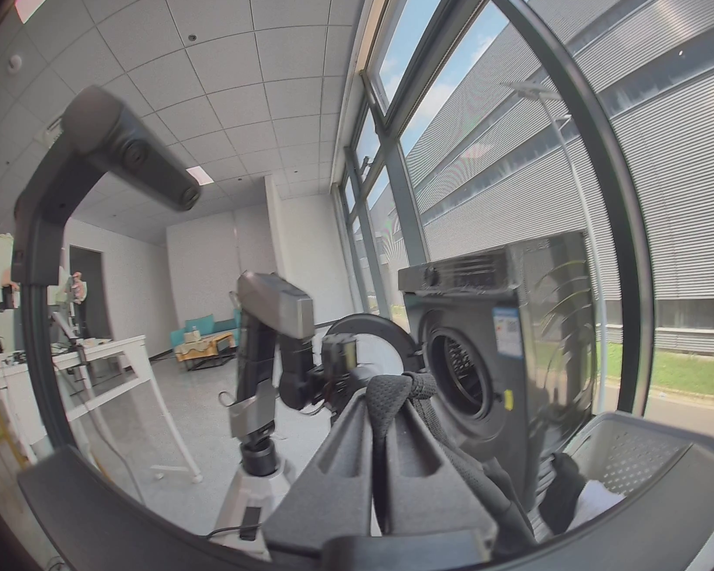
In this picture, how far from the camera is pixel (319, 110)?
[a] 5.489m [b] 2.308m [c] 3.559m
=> b
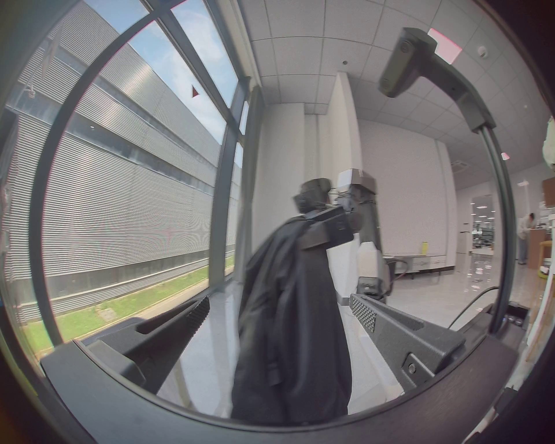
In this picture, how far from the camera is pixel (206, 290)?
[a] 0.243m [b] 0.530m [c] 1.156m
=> c
